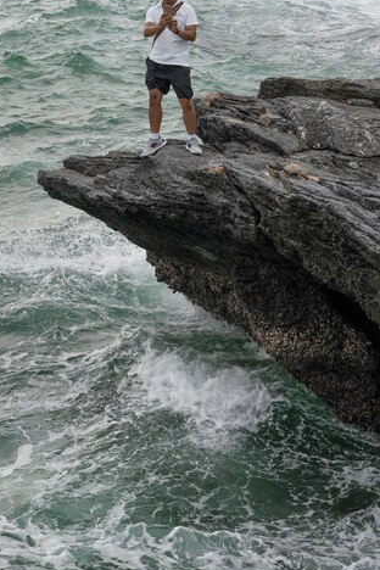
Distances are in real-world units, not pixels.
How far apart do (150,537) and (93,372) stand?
4.02 meters

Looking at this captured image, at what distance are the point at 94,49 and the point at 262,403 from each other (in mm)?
18625

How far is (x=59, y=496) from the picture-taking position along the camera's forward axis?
12206mm

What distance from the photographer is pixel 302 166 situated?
12.3 meters

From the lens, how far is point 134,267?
59.3ft

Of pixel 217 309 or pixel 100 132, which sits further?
pixel 100 132

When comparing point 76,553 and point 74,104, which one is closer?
point 76,553

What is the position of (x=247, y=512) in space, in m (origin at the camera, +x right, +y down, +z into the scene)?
(0.63, 2.49, 11.97)

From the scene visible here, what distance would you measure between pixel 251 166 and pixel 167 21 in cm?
194

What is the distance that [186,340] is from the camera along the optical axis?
50.4ft

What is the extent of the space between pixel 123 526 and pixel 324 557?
2.15 metres

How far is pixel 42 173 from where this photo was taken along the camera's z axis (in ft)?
45.2

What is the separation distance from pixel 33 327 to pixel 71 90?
484 inches

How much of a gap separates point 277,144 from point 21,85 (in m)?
16.0

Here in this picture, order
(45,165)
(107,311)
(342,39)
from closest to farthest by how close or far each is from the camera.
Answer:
(107,311), (45,165), (342,39)

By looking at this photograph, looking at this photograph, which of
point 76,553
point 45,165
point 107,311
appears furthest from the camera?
point 45,165

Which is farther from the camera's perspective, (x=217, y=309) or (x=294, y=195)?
(x=217, y=309)

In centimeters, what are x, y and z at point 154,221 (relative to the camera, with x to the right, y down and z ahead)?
(-43, -76, 1295)

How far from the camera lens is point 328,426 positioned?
13.4m

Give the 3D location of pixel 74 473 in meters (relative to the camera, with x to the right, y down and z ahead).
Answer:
(-1.34, 2.20, 12.71)

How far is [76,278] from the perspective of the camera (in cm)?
1772

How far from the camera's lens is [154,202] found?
12646 mm

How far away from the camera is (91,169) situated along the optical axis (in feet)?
45.5
